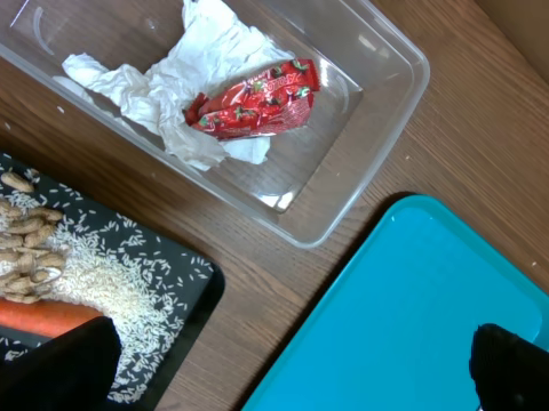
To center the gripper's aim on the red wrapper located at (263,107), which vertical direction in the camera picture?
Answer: From the wrist cam's viewpoint, getting the tool on the red wrapper located at (263,107) means going up.
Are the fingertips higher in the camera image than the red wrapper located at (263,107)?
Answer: No.
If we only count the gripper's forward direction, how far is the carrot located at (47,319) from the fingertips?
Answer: Projected onto the approach axis, the distance from the fingertips to the carrot located at (47,319) comes to 6.8 inches.
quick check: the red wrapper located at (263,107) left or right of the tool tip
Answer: Compared with the jaws, the red wrapper located at (263,107) is off to the left.
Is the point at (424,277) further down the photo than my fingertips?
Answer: No.
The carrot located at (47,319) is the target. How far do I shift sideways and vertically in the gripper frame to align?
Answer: To center the carrot located at (47,319) on the tool axis, the gripper moves 8.6 inches left and 6.2 inches down.
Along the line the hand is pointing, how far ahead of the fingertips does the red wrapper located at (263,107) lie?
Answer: Ignoring sideways offset, the red wrapper located at (263,107) is ahead of the fingertips along the tool axis by 9.5 inches.
